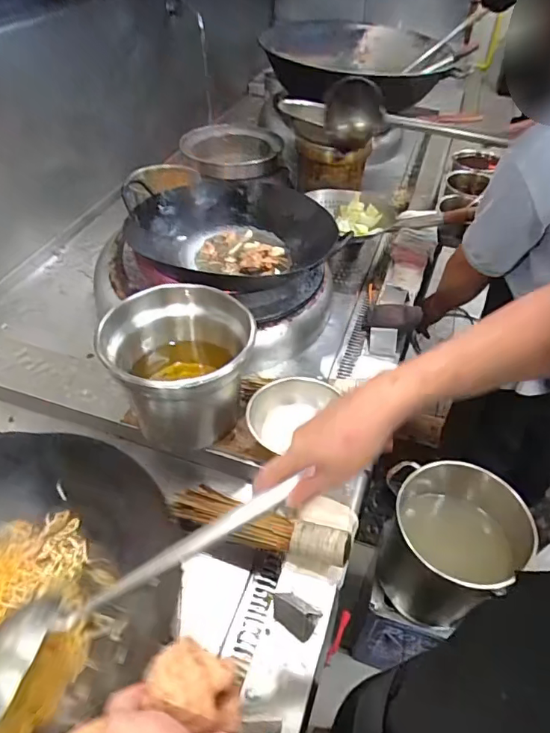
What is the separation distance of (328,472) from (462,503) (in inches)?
29.26

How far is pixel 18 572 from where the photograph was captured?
1.962 ft

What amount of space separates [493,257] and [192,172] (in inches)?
35.12

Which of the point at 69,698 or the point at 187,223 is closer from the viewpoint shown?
the point at 69,698

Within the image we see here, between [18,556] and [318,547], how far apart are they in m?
0.381

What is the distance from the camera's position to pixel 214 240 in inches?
45.32

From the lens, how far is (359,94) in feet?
3.336

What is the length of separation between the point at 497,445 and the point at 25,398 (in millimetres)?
964

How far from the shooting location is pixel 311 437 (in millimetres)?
430

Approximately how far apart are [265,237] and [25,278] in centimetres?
59.5

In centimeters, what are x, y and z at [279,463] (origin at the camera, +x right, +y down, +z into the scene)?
(0.4, 8.7, 44.2)

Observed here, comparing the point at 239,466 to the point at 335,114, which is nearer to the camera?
the point at 239,466

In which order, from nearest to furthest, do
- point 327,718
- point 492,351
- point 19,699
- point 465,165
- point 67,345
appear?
point 492,351 → point 19,699 → point 67,345 → point 327,718 → point 465,165

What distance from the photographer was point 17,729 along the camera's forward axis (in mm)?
467

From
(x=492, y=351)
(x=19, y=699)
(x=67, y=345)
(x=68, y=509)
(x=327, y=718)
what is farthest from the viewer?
(x=327, y=718)

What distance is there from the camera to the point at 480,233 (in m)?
0.838

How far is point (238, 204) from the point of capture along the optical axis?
1171 mm

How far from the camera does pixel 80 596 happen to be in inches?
22.88

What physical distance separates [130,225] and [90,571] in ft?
2.261

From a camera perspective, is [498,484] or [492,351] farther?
[498,484]

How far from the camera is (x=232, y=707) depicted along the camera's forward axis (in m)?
0.369

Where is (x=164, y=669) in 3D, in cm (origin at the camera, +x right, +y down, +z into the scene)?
(-8.3, 22.7, 37.1)

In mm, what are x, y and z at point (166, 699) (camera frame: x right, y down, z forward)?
(-78, 240, 358)
